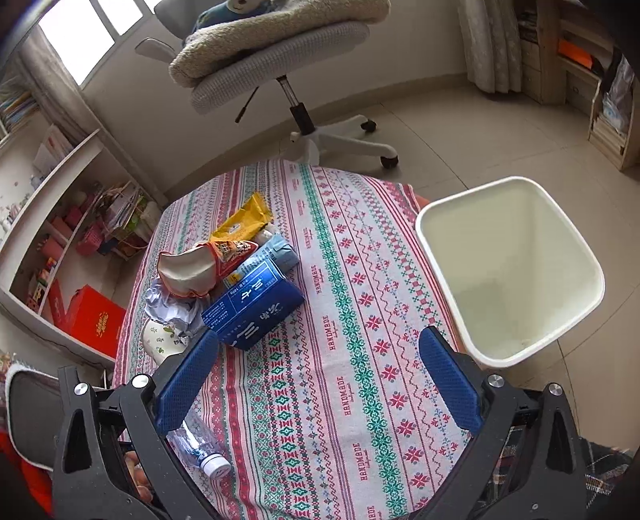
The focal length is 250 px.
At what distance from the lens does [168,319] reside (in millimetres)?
264

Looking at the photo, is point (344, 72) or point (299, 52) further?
point (344, 72)

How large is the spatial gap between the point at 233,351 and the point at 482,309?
410 millimetres

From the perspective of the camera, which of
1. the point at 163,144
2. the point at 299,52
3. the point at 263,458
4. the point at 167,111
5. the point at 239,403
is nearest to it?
the point at 263,458

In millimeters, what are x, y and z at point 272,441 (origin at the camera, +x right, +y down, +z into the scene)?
(-50, 189, 207)

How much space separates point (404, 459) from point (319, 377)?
12.3 centimetres

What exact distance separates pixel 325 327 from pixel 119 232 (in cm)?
135.7

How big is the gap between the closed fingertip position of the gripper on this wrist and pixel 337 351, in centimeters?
13.1

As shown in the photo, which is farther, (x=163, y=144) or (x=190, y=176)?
(x=190, y=176)

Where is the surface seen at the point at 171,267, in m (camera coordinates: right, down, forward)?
(-0.186, 0.007, 0.268)

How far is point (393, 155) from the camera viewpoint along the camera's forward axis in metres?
0.718

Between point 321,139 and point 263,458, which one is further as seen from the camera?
point 321,139

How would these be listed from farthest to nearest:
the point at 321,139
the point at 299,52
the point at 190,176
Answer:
the point at 190,176 → the point at 321,139 → the point at 299,52

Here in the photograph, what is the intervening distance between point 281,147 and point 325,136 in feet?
1.573

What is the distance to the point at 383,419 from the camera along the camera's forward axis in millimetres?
188

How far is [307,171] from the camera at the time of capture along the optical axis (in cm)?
45.2

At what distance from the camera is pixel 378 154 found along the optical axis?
730mm

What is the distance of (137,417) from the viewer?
0.150ft

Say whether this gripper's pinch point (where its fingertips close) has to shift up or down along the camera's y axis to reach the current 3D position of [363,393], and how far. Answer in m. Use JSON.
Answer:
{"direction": "down", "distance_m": 0.090}

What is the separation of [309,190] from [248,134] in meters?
1.033

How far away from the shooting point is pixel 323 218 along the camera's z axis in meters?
0.361

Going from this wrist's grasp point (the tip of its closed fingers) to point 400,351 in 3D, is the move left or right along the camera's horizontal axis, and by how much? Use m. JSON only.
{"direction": "right", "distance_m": 0.078}

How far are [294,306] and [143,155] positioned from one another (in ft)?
4.762

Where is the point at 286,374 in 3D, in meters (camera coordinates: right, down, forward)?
(-0.037, 0.123, 0.248)

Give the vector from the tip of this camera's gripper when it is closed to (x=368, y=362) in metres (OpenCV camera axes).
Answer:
(0.047, 0.063, 0.099)

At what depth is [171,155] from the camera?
1.141m

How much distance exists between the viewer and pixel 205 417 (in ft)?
0.809
